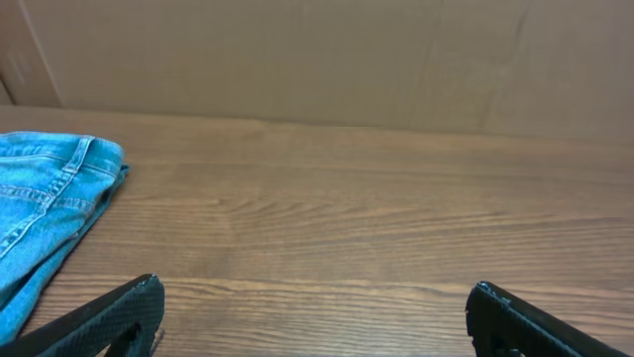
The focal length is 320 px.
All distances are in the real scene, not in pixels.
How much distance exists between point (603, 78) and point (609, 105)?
6.4 cm

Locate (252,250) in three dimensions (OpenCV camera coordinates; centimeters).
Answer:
(-6.8, 7.3, 33.2)

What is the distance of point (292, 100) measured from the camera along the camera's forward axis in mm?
593

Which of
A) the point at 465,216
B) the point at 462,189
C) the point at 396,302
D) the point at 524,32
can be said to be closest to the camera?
the point at 396,302

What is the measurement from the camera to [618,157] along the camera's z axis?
601mm

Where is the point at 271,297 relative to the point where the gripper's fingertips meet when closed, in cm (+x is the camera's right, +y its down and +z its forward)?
(-4.0, 7.1, 19.1)

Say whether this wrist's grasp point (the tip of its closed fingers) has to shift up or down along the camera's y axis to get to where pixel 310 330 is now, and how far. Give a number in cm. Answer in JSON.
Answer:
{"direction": "down", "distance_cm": 9.0}

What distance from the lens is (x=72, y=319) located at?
2.54 inches

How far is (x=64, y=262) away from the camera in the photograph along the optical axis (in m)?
0.299

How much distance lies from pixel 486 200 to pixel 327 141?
0.868 ft

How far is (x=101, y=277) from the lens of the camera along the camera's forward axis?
0.946 feet

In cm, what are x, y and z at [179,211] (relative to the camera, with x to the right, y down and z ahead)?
(-16.0, 3.7, 37.2)

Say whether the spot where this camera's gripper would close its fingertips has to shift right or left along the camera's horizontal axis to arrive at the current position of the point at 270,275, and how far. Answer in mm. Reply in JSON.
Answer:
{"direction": "left", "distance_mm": 44}

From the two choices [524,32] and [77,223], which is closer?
[77,223]

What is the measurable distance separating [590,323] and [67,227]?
491 millimetres

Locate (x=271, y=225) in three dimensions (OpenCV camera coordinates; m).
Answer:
(-0.052, 0.052, 0.365)

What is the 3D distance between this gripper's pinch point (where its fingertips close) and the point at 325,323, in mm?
195

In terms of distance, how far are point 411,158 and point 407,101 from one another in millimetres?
130

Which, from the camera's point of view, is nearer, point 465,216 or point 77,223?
point 77,223

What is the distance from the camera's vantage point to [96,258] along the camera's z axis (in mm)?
305

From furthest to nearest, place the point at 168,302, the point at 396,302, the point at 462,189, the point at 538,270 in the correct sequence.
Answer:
the point at 462,189
the point at 538,270
the point at 396,302
the point at 168,302

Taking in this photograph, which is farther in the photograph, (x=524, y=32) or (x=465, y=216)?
(x=524, y=32)

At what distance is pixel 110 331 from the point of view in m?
0.072

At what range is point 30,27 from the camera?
1.695 ft

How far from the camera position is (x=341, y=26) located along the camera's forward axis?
0.526 metres

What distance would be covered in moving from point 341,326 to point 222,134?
39.0 centimetres

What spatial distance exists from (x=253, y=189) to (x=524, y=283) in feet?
1.058
